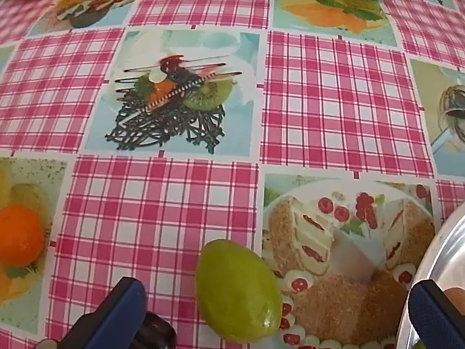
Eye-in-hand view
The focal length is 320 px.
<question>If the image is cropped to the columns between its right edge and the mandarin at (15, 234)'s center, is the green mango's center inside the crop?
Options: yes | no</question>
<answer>yes</answer>
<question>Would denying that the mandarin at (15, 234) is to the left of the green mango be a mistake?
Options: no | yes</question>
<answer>yes</answer>
